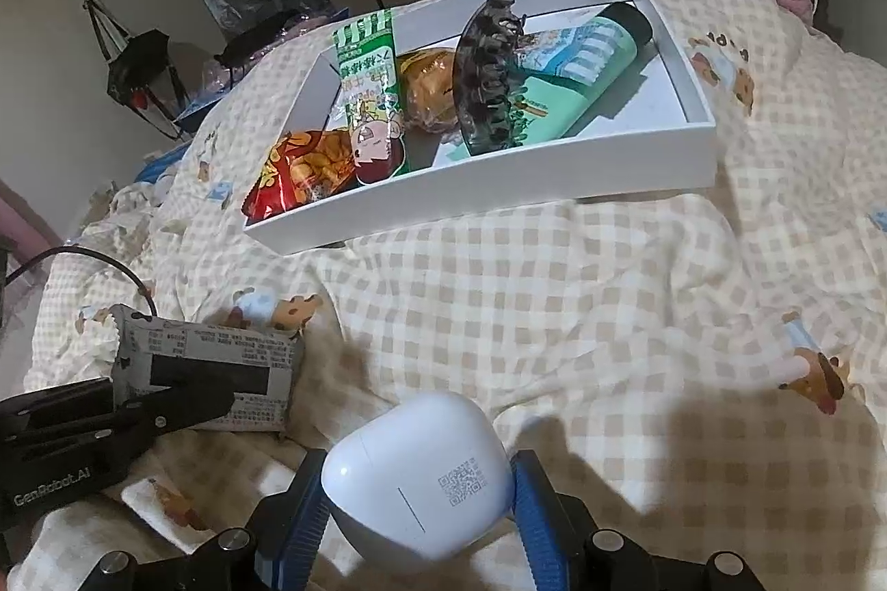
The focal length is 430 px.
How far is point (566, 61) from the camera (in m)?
0.16
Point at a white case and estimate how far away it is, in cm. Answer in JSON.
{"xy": [418, 484], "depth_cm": 10.0}
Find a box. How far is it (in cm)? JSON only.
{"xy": [492, 176], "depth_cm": 16.6}
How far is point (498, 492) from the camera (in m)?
0.10
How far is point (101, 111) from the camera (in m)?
1.04
